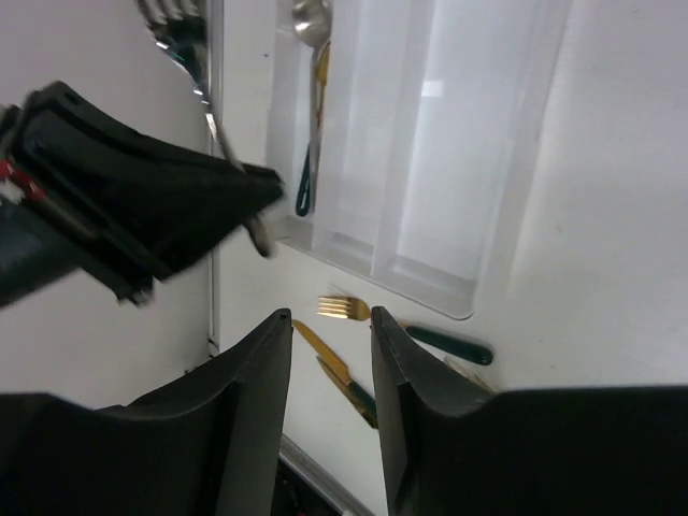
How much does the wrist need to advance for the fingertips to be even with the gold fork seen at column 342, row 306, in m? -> Around 0.172m to go.
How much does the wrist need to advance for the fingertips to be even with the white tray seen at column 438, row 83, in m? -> Around 0.241m to go.
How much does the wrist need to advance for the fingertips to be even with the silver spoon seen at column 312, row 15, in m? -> Around 0.348m to go.
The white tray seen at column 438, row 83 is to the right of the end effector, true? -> yes
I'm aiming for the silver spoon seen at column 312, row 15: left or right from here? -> Easy: left.
